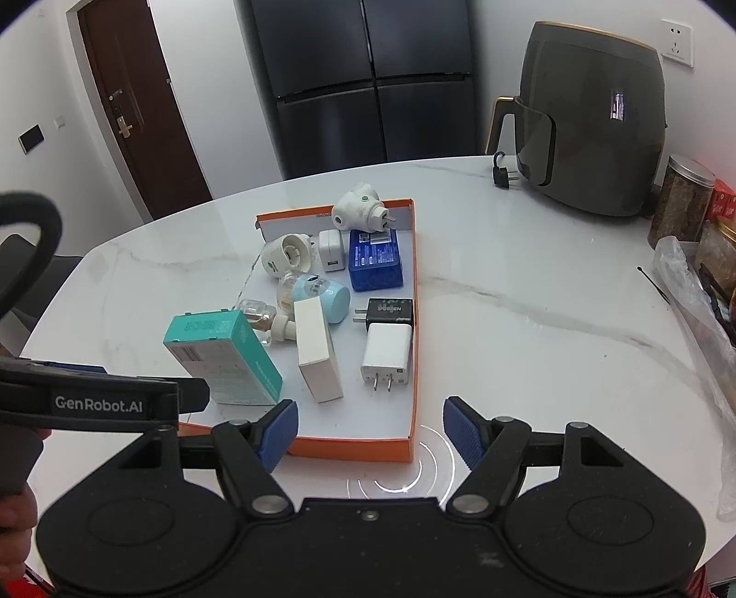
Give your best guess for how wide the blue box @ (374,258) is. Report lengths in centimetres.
5.8 centimetres
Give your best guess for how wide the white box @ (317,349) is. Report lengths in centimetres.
2.9 centimetres
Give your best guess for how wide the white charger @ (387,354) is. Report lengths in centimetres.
4.1 centimetres
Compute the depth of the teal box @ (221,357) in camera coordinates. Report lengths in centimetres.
25.2 centimetres
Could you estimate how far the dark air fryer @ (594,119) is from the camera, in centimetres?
33.2 centimetres
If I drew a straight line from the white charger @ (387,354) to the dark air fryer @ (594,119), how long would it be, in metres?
0.420 metres
